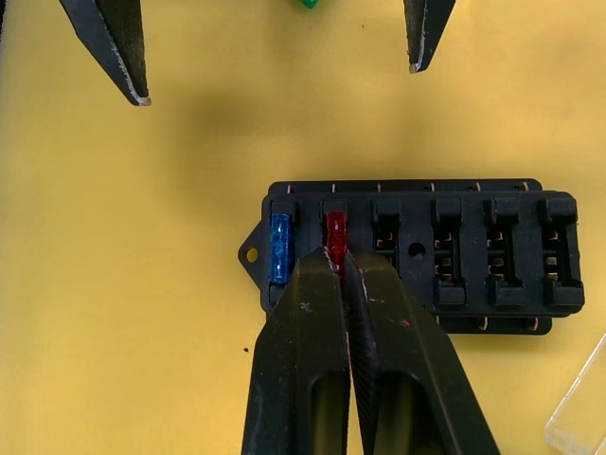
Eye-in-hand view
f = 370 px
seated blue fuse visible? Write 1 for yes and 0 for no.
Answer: 1
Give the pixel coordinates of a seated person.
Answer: I don't see the seated person anywhere in the frame.
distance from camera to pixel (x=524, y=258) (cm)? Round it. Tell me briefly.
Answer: Roughly 10 centimeters from the viewpoint.
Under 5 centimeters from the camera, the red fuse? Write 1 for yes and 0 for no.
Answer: 0
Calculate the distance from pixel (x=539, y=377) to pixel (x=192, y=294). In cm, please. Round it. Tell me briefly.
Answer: Roughly 12 centimeters in a straight line.
